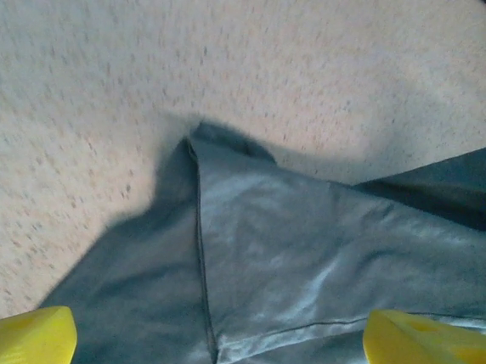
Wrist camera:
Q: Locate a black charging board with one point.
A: not in the image
